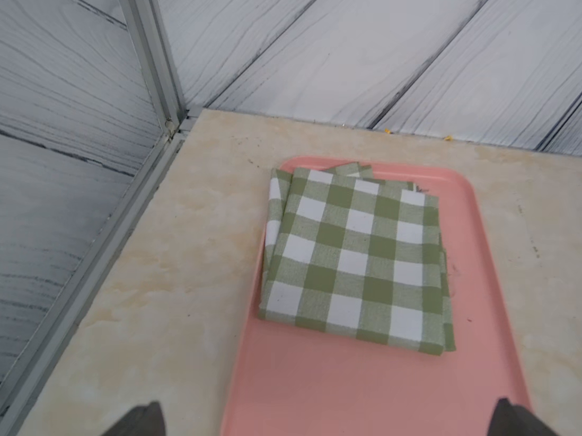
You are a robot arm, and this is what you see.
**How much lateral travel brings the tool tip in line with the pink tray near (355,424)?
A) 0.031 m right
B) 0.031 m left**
A)

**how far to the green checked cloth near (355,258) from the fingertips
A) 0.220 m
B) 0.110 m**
A)

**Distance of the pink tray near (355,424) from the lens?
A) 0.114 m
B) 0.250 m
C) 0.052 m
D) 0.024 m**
B)

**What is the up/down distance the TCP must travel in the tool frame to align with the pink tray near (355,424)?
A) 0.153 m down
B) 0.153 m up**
A)

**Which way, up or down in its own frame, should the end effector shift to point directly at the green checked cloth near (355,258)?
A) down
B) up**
A)

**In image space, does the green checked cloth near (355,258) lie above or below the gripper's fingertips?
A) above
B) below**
A)

